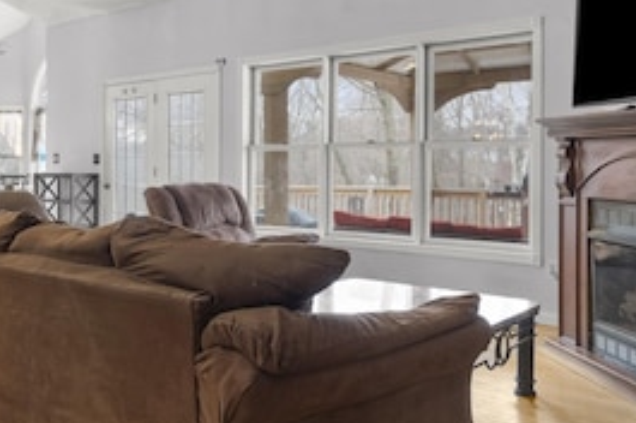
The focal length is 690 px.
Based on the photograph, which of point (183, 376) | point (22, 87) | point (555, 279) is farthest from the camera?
point (22, 87)

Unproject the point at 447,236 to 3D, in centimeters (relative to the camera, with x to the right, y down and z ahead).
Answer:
(93, 18, 539)

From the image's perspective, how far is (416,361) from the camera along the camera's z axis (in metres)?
1.66

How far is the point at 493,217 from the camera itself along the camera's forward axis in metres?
5.20

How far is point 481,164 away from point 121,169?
4.00m

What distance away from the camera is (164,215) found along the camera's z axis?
4532 mm

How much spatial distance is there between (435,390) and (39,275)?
3.44 ft

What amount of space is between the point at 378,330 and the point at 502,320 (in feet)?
4.82

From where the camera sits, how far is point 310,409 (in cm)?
142

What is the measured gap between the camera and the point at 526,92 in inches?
196

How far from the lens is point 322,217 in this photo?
6065mm

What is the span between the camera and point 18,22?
1038 centimetres

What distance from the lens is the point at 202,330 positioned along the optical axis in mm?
1358

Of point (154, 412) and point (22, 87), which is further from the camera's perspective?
point (22, 87)

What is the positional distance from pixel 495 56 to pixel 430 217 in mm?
1263

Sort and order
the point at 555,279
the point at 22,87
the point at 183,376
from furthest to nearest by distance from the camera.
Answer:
the point at 22,87, the point at 555,279, the point at 183,376

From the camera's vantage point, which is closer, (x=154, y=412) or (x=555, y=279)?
(x=154, y=412)

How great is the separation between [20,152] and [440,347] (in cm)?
1064

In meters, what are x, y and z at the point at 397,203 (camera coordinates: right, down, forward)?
(0.60, -0.07, 5.65)

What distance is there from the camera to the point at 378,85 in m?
5.69

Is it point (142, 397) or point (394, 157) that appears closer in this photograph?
point (142, 397)

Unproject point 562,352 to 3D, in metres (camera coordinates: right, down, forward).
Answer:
(1.28, 0.75, 3.98)

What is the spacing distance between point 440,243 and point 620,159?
1.91 metres
